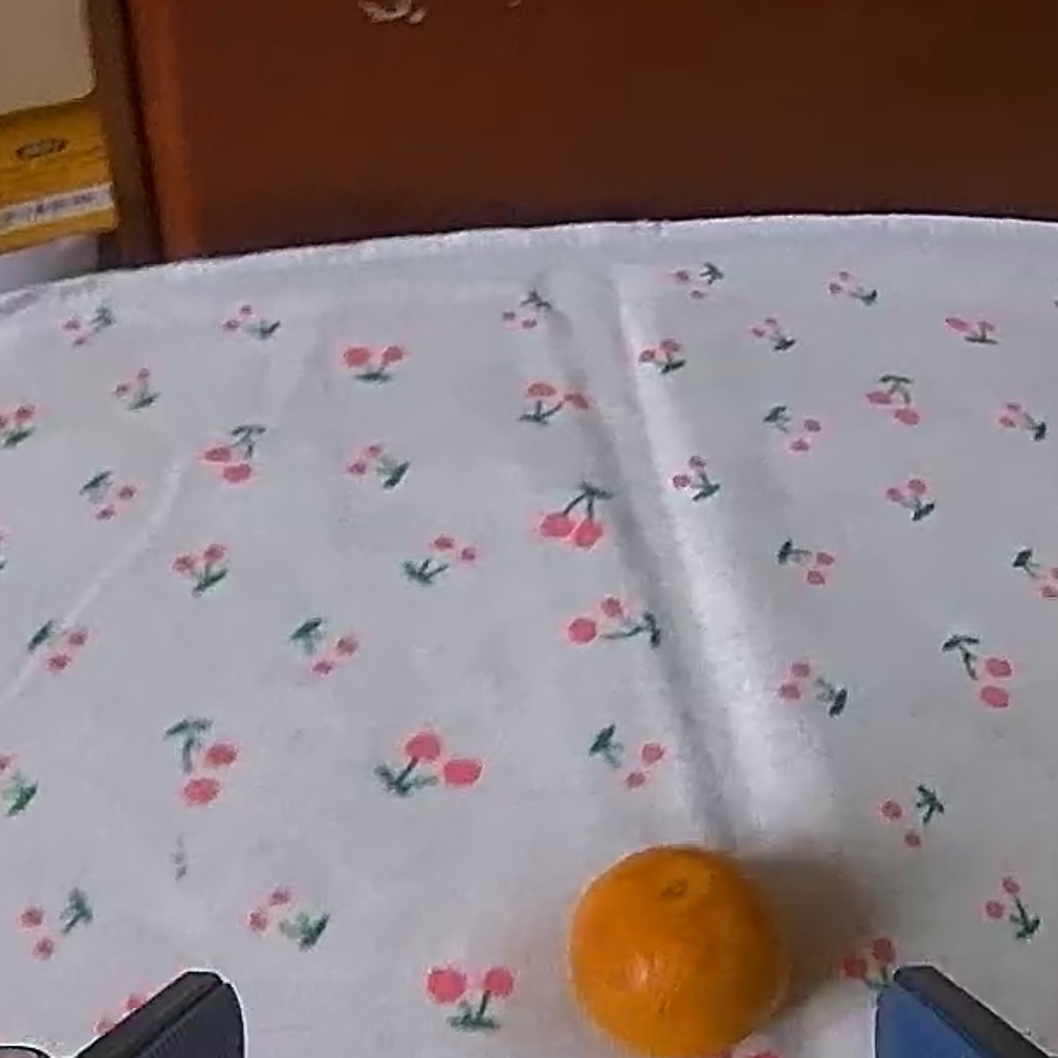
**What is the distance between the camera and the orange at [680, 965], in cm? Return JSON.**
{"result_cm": 18}

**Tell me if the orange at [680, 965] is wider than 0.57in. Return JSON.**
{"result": true}

